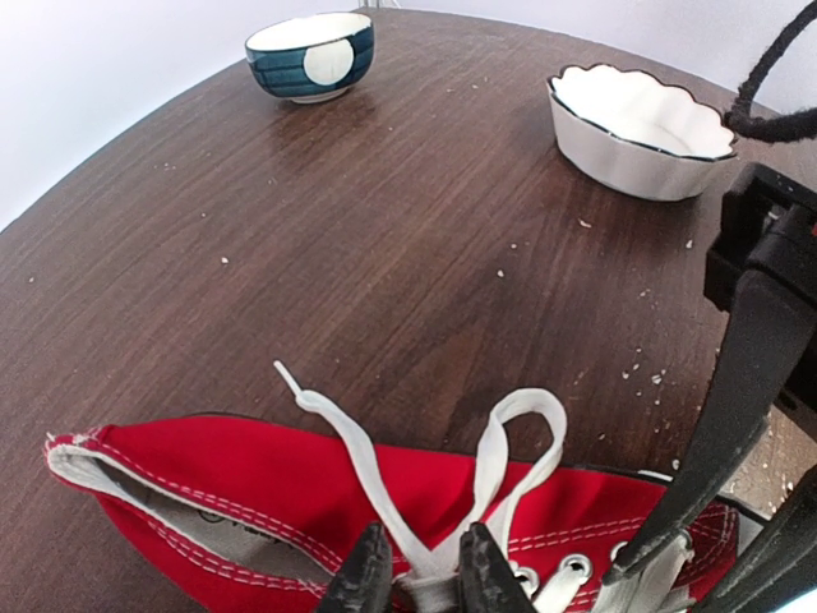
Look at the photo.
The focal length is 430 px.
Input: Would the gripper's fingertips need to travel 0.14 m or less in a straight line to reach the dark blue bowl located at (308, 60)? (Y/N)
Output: N.
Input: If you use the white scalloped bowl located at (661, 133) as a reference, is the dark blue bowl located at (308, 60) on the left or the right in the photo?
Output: Left.
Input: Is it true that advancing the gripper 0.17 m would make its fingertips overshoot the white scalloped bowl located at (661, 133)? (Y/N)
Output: N.
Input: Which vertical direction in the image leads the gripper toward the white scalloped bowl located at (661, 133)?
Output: Up.
